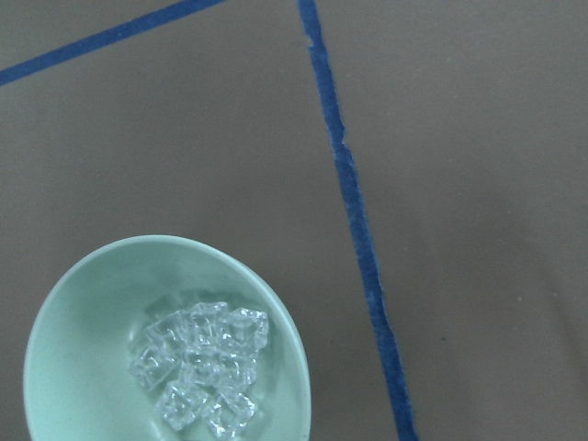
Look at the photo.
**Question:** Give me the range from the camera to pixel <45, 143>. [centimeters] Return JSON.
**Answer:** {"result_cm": 26.9}

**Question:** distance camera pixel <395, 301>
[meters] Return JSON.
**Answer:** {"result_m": 0.216}

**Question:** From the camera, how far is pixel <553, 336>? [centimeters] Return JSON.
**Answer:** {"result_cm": 19.9}

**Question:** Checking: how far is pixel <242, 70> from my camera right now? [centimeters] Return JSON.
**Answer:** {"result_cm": 24.1}

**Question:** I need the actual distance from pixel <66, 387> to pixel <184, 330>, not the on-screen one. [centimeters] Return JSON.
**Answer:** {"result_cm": 6.2}

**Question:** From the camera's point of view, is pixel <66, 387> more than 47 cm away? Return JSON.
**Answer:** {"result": false}

